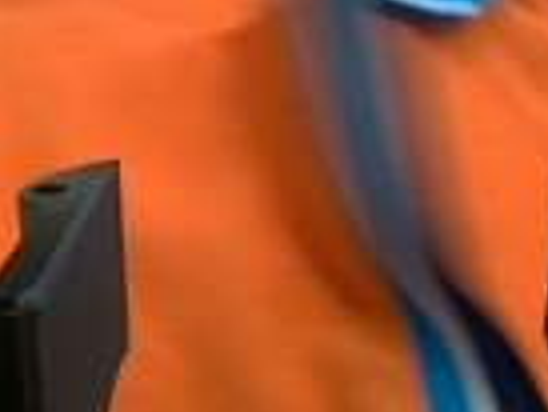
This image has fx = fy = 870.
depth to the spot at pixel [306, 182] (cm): 17
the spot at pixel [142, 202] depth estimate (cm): 17
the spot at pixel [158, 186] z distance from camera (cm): 17
